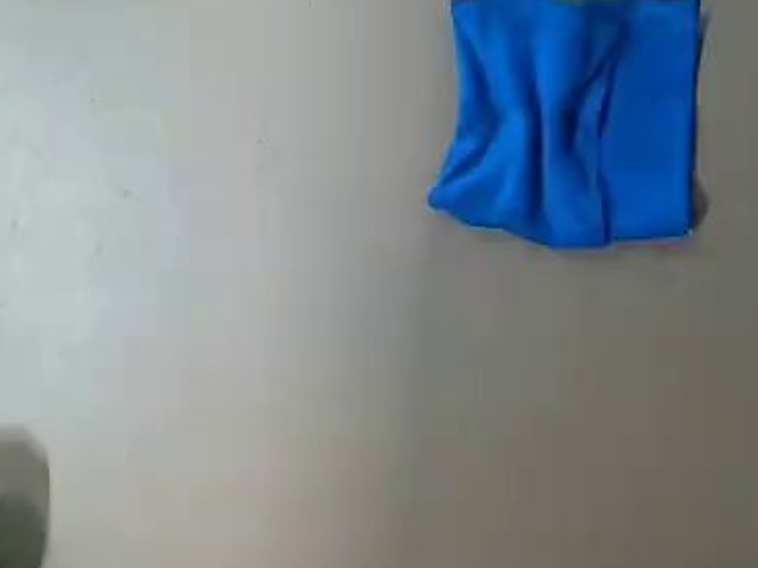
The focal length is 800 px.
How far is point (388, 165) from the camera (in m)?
0.520
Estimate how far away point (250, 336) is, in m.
0.569
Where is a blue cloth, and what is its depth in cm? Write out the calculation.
Location: (573, 145)
Edges: (458, 63), (694, 85)
Span in pixels = √((694 − 458)² + (85 − 63)²) = 237 px
Actual span ≈ 14.4 cm
Distance from the camera = focal length × actual span ÷ span in pixels = 800 × 14.4 ÷ 237 = 48.6 cm
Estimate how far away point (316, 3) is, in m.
0.491
